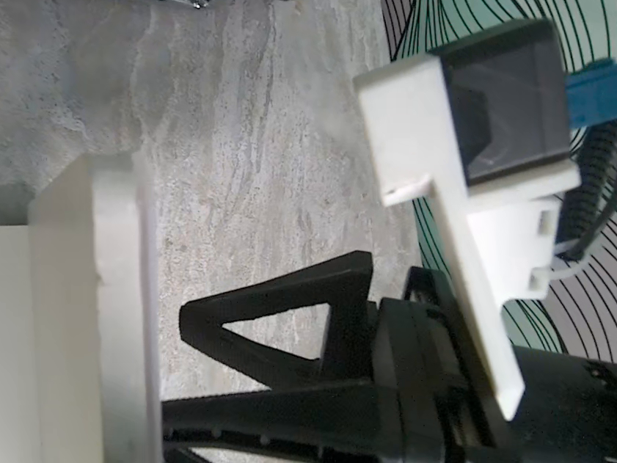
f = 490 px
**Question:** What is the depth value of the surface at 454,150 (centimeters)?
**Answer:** Close to 12.4 centimeters.

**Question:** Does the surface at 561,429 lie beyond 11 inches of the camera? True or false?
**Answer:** false

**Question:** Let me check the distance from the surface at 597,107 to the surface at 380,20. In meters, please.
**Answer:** Estimated: 0.459 meters.

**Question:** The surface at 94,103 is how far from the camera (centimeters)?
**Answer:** 30.3 centimeters from the camera.

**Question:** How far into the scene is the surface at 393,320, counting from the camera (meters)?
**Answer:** Around 0.165 meters.

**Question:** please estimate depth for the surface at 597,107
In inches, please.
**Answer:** Depth: 5.2 inches.

